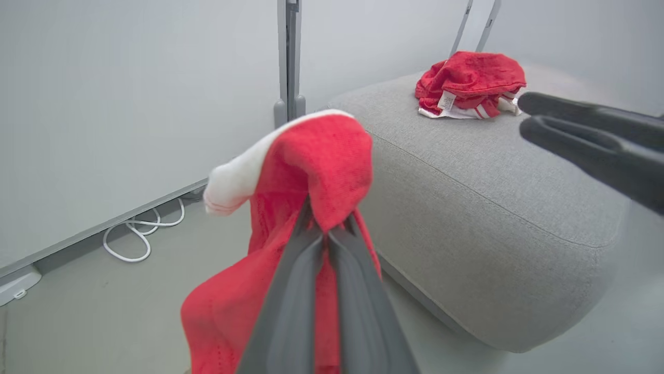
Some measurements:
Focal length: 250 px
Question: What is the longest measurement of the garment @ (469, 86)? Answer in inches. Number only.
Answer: 7.1

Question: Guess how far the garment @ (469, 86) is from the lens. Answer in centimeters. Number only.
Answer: 40.8

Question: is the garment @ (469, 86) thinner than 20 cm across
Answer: Yep

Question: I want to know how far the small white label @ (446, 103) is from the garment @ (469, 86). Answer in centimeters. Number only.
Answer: 4.6

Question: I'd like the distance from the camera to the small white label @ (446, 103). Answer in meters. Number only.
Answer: 0.445

